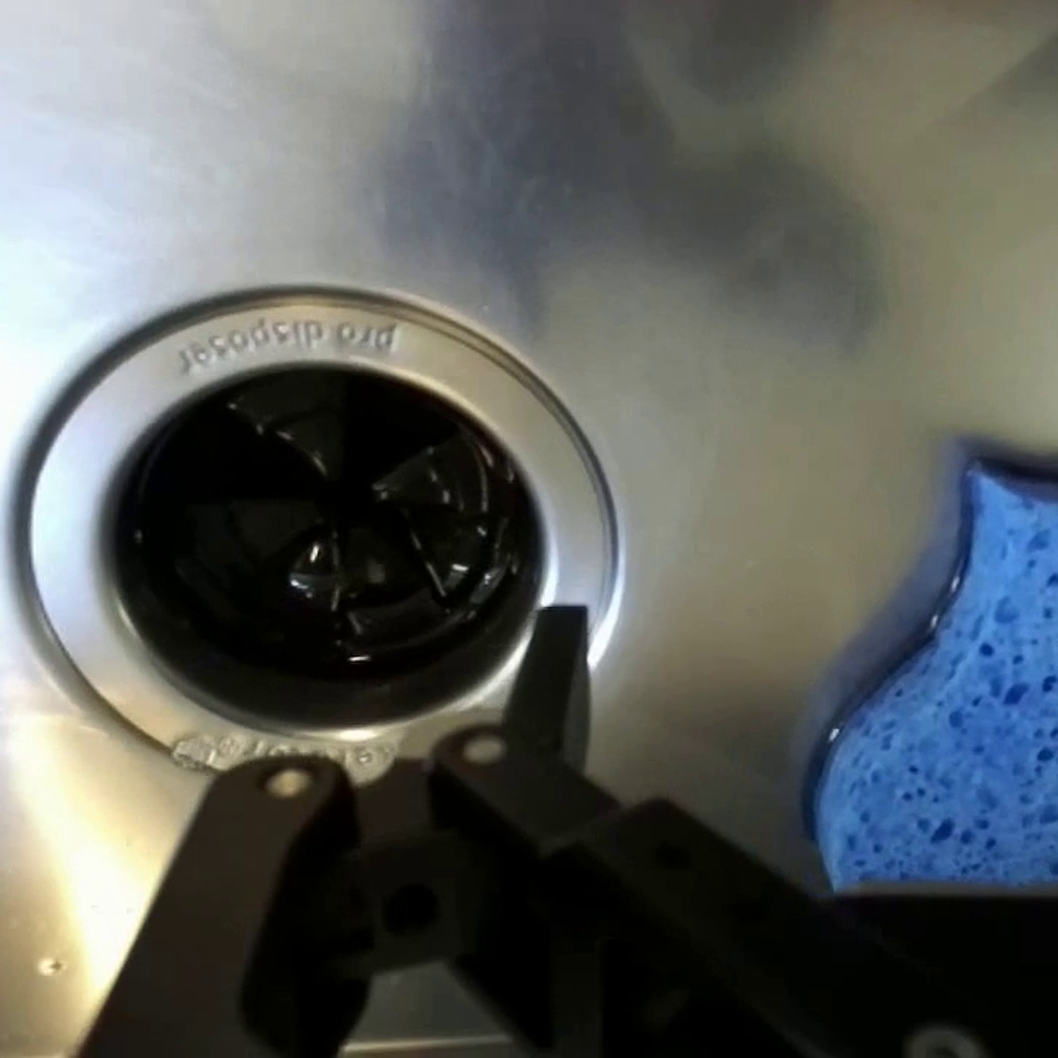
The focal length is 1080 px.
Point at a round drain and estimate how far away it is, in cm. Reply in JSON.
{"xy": [318, 509], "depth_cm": 25.2}
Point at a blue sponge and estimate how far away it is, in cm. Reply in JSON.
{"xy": [991, 751], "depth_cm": 25.0}
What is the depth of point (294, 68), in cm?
18.0
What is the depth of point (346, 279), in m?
0.199
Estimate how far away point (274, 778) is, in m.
0.106
